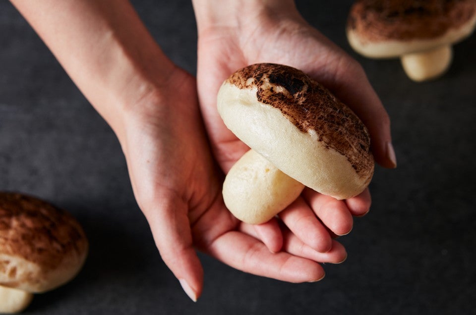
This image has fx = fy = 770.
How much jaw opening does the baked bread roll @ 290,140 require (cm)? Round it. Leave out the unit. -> 9
